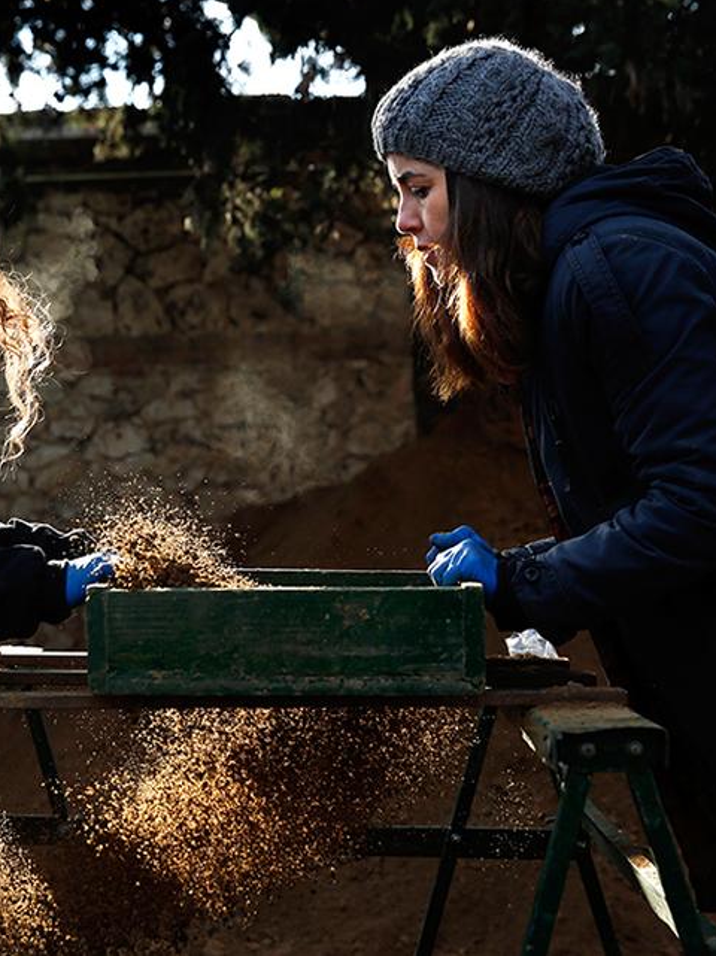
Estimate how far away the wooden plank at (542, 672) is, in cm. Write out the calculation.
Edge pixels: (486, 676), (597, 677)
Real size ≈ 20.5 cm
Size in the image = √((597 - 486)² + (677 - 676)²) = 111 px
Focal length ≈ 1380 px
Distance from the camera = focal length · real size / size in the image = 1380 · 20.5 / 111 = 254.9 cm
